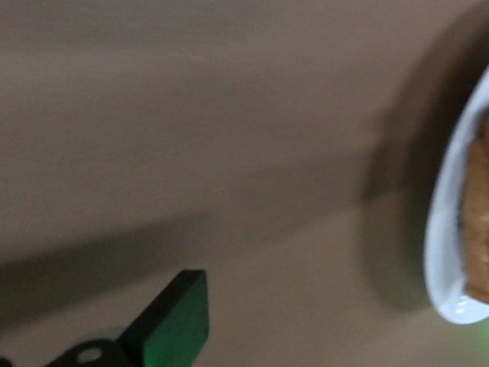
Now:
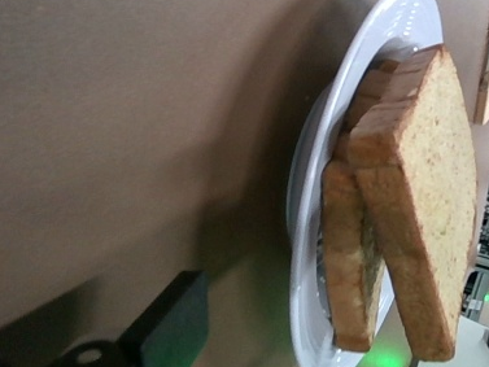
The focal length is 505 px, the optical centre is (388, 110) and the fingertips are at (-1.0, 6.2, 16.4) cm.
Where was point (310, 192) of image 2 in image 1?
[454, 158]
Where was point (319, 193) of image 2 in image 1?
[464, 161]
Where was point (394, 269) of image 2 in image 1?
out of view
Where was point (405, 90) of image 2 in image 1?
out of view
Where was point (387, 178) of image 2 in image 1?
out of view
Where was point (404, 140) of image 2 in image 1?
out of view
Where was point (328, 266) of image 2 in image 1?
[465, 223]
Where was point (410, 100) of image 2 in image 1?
out of view
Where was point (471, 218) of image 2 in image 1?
out of view
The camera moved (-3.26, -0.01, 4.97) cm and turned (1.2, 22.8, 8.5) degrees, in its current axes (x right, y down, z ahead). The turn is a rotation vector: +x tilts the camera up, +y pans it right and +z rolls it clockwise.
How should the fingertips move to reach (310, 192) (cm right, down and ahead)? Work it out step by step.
Same point in image 1: (454, 158)
Lens distortion: small
Corrected for the turn = (454, 158) rotated by (-1.2, -22.8, -8.5) degrees = (258, 175)
Parallax in x = 258 - 310 = -52 px
Pixels from centre = 258 - 388 = -130 px
Depth = (focal length × move right - pixels from centre × move ahead) / parallax = (505 × (-3.26) - (-130) × 4.97) / (-52) = (-1646.3 - (-646.1)) / (-52) = -1000.2 / (-52) = 19.2 cm
Right of the camera = (x - centre x) × depth / focal length = (310 - 388) × 19.2 / 505 = -3.0 cm
Down from the camera = (y - centre y) × depth / focal length = (192 - 110) × 19.2 / 505 = 3.1 cm
Offset = (right, down, depth) - fingertips = (-3.0, 3.1, 19.2) - (-1.0, 6.2, 16.4) = (-2.0, -3.1, 2.8) cm
Between the fingers? no
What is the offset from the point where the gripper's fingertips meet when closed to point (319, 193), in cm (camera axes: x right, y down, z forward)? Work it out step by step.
Same point in image 1: (464, 161)
Lens distortion: small
Corrected for the turn = (464, 161) rotated by (-1.2, -22.8, -8.5) degrees = (268, 176)
Parallax in x = 268 - 319 = -51 px
Pixels from centre = 268 - 388 = -120 px
Depth = (focal length × move right - pixels from centre × move ahead) / parallax = (505 × (-3.26) - (-120) × 4.97) / (-51) = (-1646.3 - (-596.4)) / (-51) = -1049.9 / (-51) = 20.6 cm
Right of the camera = (x - centre x) × depth / focal length = (319 - 388) × 20.6 / 505 = -2.8 cm
Down from the camera = (y - centre y) × depth / focal length = (193 - 110) × 20.6 / 505 = 3.4 cm
Offset = (right, down, depth) - fingertips = (-2.8, 3.4, 20.6) - (-1.0, 6.2, 16.4) = (-1.8, -2.8, 4.2) cm
Between the fingers? no
